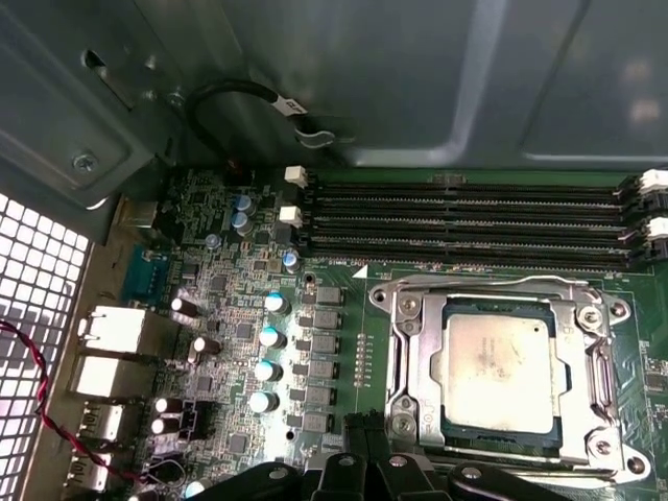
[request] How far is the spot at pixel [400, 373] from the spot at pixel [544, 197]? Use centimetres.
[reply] About 9.8 centimetres.
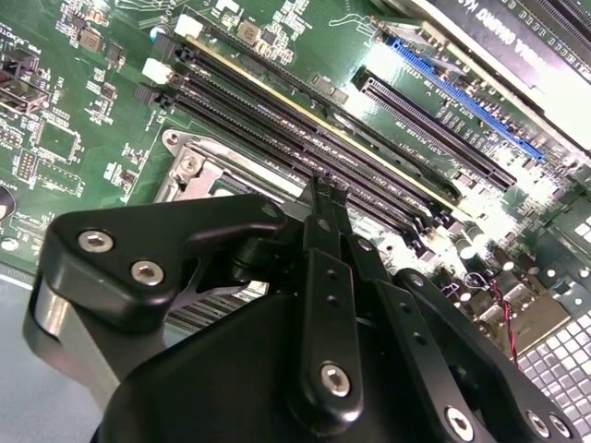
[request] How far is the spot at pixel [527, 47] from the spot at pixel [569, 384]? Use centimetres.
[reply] About 16.5 centimetres.
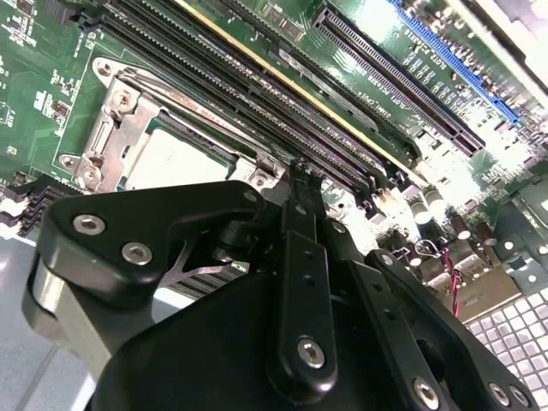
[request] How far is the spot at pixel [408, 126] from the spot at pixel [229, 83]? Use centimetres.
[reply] About 8.0 centimetres.
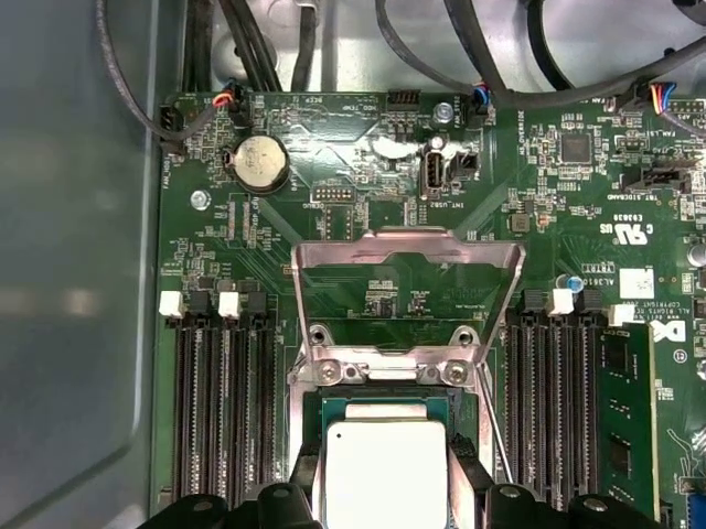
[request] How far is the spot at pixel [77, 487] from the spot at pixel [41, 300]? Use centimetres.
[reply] About 5.7 centimetres.
